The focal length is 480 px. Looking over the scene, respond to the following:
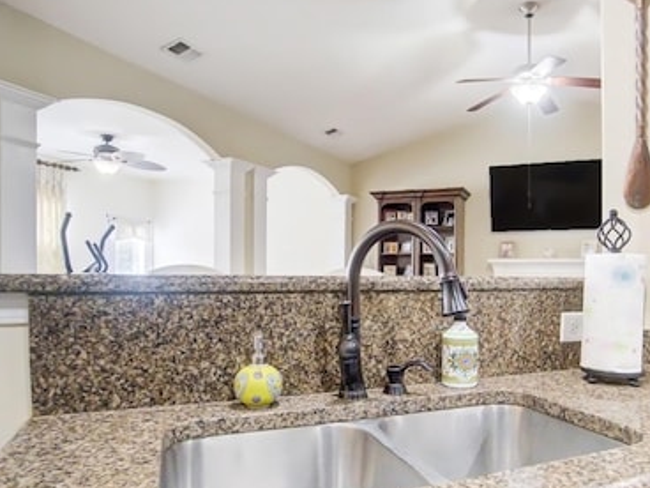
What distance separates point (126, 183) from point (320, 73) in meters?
5.05

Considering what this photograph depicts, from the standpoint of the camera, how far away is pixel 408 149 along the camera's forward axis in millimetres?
6449

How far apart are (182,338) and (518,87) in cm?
340

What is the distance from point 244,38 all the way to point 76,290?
10.3 feet

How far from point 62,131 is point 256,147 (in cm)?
228

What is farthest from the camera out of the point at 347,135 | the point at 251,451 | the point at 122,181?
the point at 122,181

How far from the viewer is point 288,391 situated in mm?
1009

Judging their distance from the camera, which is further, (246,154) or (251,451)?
(246,154)

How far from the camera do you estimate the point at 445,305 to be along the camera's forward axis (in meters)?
0.91

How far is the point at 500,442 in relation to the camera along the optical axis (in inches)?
38.8

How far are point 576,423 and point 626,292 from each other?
347 millimetres

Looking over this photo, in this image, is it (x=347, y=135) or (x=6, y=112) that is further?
(x=347, y=135)

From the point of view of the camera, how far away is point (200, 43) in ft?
12.1

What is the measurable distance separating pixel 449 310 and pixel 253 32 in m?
3.24

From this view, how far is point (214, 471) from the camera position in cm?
84

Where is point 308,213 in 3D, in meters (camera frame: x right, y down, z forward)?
(-0.19, -0.42, 7.08)

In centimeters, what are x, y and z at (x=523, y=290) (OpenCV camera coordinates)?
(52, 12, 120)

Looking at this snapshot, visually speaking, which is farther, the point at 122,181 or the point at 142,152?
the point at 122,181

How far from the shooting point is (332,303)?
3.41ft

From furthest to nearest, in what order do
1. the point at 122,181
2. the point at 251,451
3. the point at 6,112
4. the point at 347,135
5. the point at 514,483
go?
1. the point at 122,181
2. the point at 347,135
3. the point at 6,112
4. the point at 251,451
5. the point at 514,483

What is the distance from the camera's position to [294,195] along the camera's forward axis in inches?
283

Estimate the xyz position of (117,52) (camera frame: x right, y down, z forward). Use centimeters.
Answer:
(-138, -129, 370)

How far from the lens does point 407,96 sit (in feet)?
16.7
